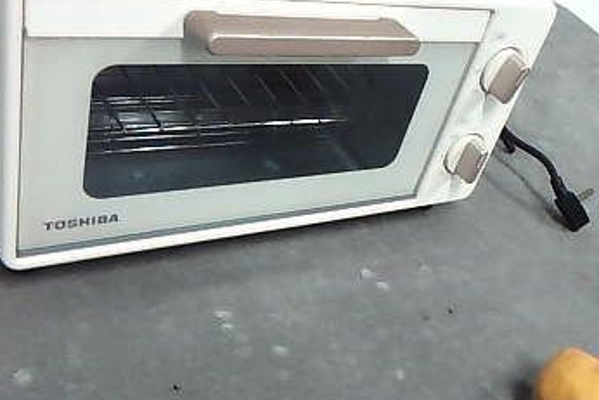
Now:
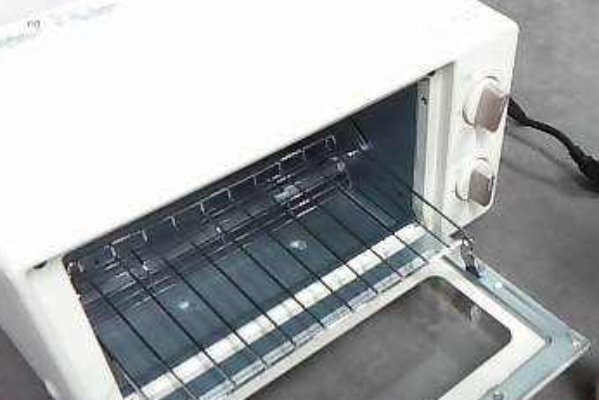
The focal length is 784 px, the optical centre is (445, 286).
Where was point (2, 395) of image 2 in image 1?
out of view
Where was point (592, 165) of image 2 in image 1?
[571, 200]
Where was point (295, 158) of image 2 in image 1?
[290, 91]
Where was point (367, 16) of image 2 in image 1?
out of view
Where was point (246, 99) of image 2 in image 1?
out of view
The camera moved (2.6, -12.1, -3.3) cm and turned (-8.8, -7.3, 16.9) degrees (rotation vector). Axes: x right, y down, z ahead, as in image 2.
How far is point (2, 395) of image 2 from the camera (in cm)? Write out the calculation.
Match in image 1: out of view, so can't triangulate
Estimated depth ≈ 56.0 cm
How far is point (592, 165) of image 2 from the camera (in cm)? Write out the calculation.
Match in image 1: (571, 200)
Lens distortion: small
With the camera's turn undone = (571, 200) rotated by (8.8, 7.3, -16.9) degrees = (630, 22)
Parallax in y = 22 − 165 = -143 px
Pixels from centre = 22 − 286 = -264 px
Depth = (focal length × move down − pixels from centre × move ahead) / parallax = (784 × (-12.1) − (-264) × (-3.3)) / (-143) = (-9486.4 − 871.2) / (-143) = -10357.6 / (-143) = 72.4 cm
